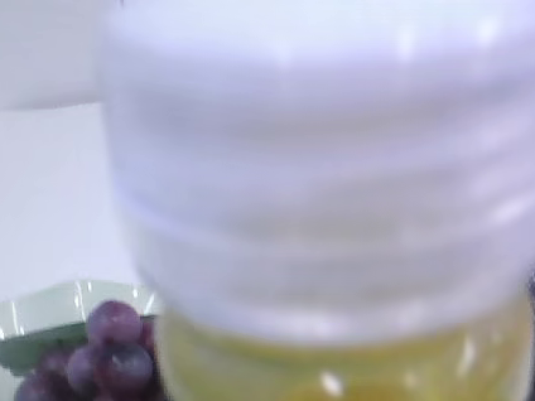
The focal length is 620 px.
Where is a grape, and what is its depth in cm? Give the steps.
Pixel: (112, 322)
Edges: (113, 300), (114, 342)
Size in pixels = √((114 - 113)² + (342 - 300)²) = 42 px
Physical size ≈ 1.5 cm
Distance from the camera = focal length × physical size / size in pixels = 620 × 1.5 / 42 = 22.1 cm
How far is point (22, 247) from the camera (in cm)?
47.2
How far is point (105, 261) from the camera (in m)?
0.450
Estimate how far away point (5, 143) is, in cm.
69.4
